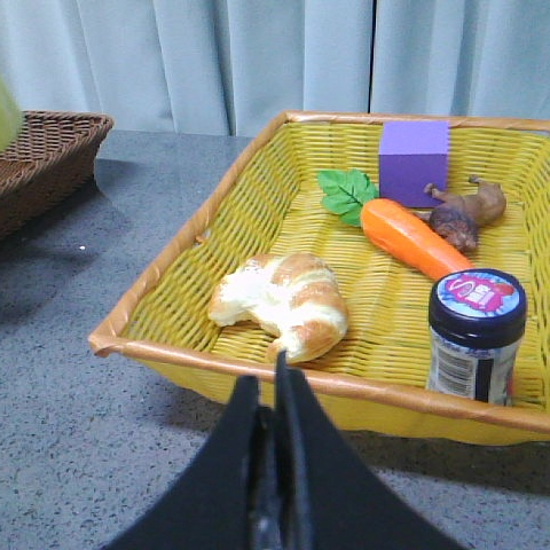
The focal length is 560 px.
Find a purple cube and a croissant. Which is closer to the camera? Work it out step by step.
Purple cube: at (414, 146), depth ≈ 51.1 cm
Croissant: at (289, 295), depth ≈ 36.9 cm
Compare the depths: 36.9 < 51.1
Closer to the camera: croissant
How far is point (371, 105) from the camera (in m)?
0.73
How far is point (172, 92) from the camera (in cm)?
78.9
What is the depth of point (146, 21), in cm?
75.3
